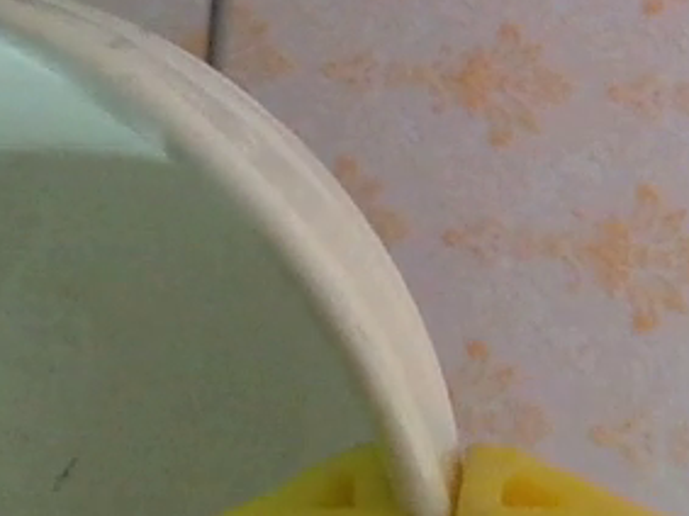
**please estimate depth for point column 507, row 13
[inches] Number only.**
16.2

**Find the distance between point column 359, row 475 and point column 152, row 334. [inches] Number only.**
1.7

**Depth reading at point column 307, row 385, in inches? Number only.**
4.5

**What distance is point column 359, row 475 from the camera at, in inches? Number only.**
3.4

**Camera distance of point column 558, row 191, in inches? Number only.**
15.0

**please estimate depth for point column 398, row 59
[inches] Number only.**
16.2

